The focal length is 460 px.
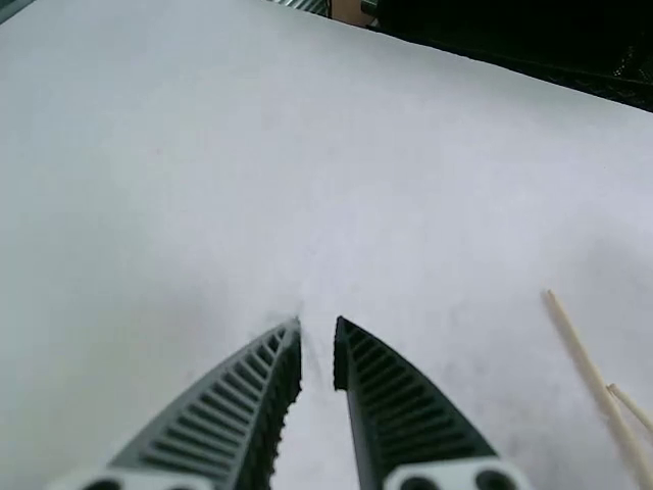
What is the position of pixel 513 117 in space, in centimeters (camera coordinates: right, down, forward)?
(14.3, -8.7, 33.6)

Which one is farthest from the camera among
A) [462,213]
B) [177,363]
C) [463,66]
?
[463,66]

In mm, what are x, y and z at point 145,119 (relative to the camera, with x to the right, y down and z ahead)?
(-113, -79, 309)

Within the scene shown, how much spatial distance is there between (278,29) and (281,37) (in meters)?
0.011

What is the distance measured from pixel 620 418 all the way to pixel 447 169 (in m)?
0.166

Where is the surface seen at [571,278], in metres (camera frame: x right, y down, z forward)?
(0.146, 0.022, 0.266)

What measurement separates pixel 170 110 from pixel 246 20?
0.123 m

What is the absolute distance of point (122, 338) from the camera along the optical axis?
0.770 feet

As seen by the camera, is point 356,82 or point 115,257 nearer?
point 115,257

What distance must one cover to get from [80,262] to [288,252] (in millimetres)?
113

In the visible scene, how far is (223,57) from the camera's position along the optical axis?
35.4 cm

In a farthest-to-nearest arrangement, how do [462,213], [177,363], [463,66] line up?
[463,66], [462,213], [177,363]

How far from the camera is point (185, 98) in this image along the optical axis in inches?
12.72

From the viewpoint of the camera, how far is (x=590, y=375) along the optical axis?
239mm

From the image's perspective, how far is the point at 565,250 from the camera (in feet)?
0.903

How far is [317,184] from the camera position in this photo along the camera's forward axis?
0.950 ft

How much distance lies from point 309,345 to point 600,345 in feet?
0.506

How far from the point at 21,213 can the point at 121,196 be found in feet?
0.182

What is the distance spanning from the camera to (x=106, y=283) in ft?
0.817

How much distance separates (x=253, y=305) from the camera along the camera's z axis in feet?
0.809

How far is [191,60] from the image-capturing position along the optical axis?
34.8 centimetres

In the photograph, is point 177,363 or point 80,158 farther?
point 80,158
